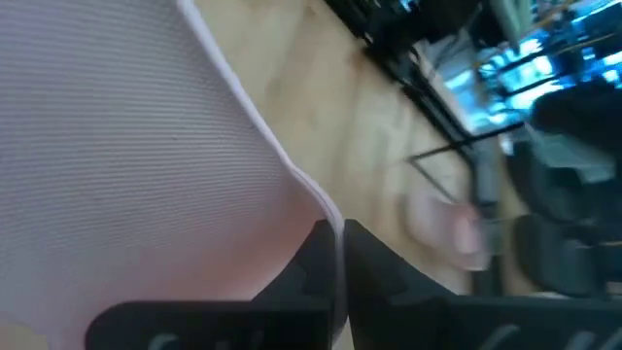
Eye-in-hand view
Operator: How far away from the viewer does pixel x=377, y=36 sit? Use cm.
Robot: 53.7cm
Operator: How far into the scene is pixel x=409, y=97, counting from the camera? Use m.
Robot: 0.606m
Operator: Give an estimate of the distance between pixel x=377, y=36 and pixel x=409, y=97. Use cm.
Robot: 13.5cm
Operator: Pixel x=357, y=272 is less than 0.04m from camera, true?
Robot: no
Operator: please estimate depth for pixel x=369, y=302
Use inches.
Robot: 2.6in
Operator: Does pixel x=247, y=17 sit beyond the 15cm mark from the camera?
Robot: yes
